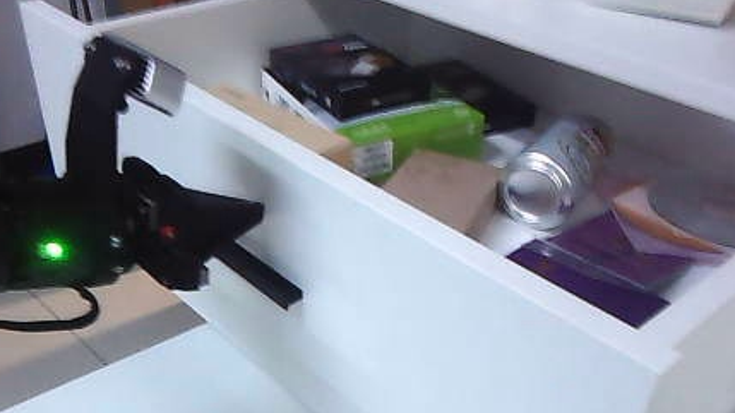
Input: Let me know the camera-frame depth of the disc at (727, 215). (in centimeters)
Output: about 59 centimeters
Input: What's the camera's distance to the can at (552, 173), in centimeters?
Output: about 62 centimeters
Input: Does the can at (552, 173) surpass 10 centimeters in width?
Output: nope
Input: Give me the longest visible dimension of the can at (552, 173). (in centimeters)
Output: about 11 centimeters
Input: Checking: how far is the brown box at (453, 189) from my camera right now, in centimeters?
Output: about 65 centimeters
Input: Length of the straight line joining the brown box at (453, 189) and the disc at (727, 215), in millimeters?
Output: about 209 millimeters
